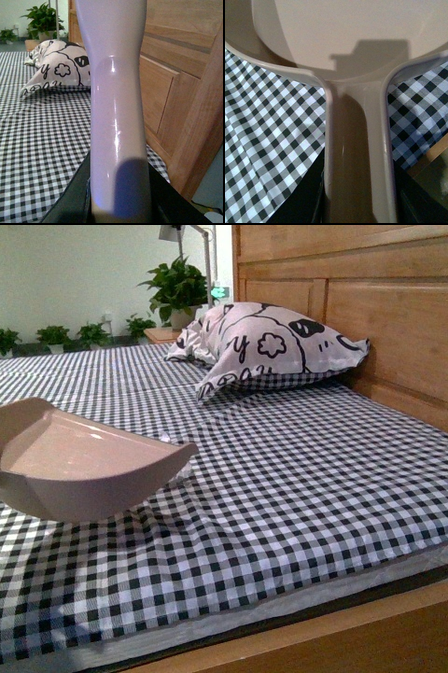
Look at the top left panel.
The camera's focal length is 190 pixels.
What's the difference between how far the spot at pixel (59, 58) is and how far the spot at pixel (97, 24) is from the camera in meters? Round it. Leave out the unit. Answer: 0.69
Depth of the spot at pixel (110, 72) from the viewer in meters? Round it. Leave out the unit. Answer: 0.08
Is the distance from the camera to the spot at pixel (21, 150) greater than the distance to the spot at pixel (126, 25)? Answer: Yes
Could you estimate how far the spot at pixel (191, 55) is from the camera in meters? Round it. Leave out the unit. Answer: 0.42
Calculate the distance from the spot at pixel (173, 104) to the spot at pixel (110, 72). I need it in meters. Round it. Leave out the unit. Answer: 0.44
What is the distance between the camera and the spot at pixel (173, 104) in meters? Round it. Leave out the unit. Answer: 0.49
